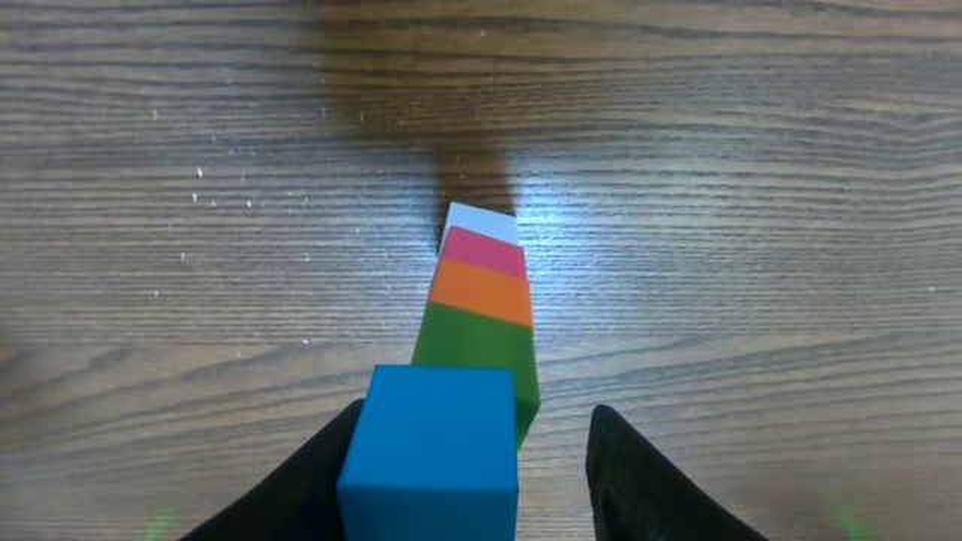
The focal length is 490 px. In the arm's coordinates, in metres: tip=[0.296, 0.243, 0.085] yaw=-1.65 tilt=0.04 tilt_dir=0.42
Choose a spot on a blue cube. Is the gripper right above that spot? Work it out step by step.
Blue cube: at (432, 453)
Where the gripper would land: (489, 237)
Gap right in the image ≈ -0.007 m
Gap up in the image ≈ 0.012 m (measured in the arm's xy plane; from this camera angle, the point appears below the landing spot)
Image right, in the arm's axes = (cos(yaw), sin(yaw)) = (cos(-1.65), sin(-1.65)) = (-0.079, -0.997)
Image up, in the arm's axes = (-sin(yaw), cos(yaw)) = (0.997, -0.079)
Move = gap right × image right + gap up × image up = -0.007 × (-0.079, -0.997) + 0.012 × (0.997, -0.079) = (0.013, 0.006) m
New position = tip + move = (0.296, 0.243) + (0.013, 0.006) = (0.309, 0.249) m
Distance to move = √(0.013² + 0.006²) = 0.014 m
Lined up (within 0.02 m)? 0.014 < 0.02, so yes
